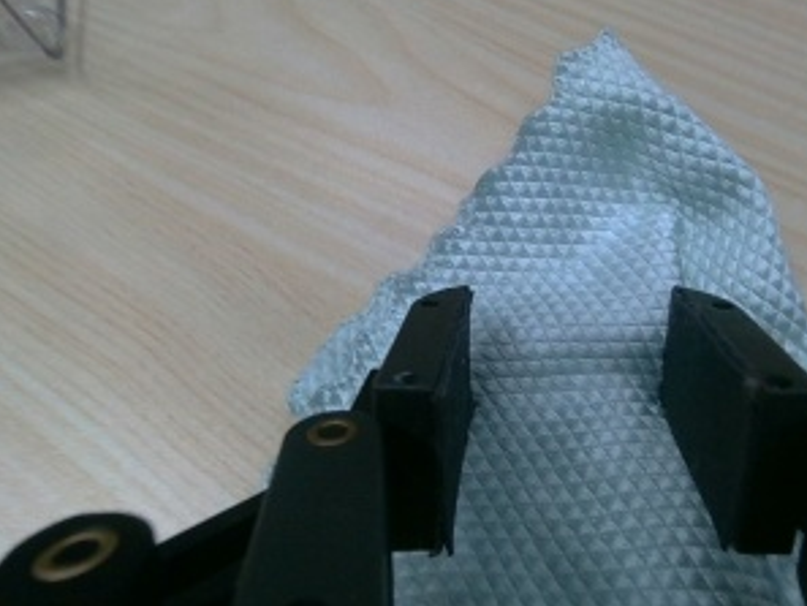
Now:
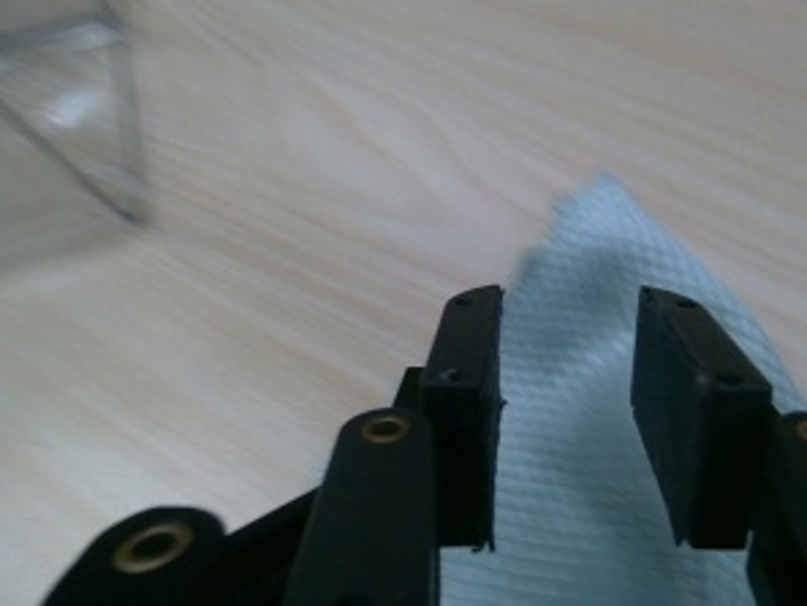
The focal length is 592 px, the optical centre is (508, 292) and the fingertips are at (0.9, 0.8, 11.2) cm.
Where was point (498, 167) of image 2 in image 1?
[452, 58]
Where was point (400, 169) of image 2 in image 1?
[346, 55]
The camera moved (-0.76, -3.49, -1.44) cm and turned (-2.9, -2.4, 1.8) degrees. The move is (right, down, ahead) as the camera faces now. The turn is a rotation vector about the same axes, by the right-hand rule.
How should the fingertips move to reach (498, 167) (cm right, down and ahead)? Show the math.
Match in image 1: (452, 58)
Lens distortion: small
Without the rotation = (452, 58) rotated by (2.9, 2.4, -1.8) degrees = (468, 25)
Parallax in y = 25 − 167 = -142 px
Pixels from centre = 25 − 292 = -267 px
Depth = (focal length × move down − pixels from centre × move ahead) ÷ parallax = (592 × (-3.49) − (-267) × (-1.44)) ÷ (-142) = (-2066.08 − 384.48) ÷ (-142) = -2450.56 ÷ (-142) = 17.3 cm
Right of the camera = (x − centre x) × depth ÷ focal length = (498 − 508) × 17.3 ÷ 592 = -0.3 cm
Down from the camera = (y − centre y) × depth ÷ focal length = (167 − 292) × 17.3 ÷ 592 = -3.7 cm
Offset = (right, down, depth) − fingertips = (-0.3, -3.7, 17.3) − (0.9, 0.8, 11.2) = (-1.2, -4.5, 6.1) cm
Would the fingertips close on that exact spot? no
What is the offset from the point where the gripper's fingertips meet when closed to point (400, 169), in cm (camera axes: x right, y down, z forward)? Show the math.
Match in image 1: (346, 55)
Lens distortion: small
Without the rotation = (346, 55) rotated by (2.9, 2.4, -1.8) degrees = (361, 27)
Parallax in y = 27 − 169 = -142 px
Pixels from centre = 27 − 292 = -265 px
Depth = (focal length × move down − pixels from centre × move ahead) ÷ parallax = (592 × (-3.49) − (-265) × (-1.44)) ÷ (-142) = (-2066.08 − 381.6) ÷ (-142) = -2447.68 ÷ (-142) = 17.2 cm
Right of the camera = (x − centre x) × depth ÷ focal length = (400 − 508) × 17.2 ÷ 592 = -3.1 cm
Down from the camera = (y − centre y) × depth ÷ focal length = (169 − 292) × 17.2 ÷ 592 = -3.6 cm
Offset = (right, down, depth) − fingertips = (-3.1, -3.6, 17.2) − (0.9, 0.8, 11.2) = (-4.0, -4.4, 6.0) cm
Would the fingertips close on that exact spot? no
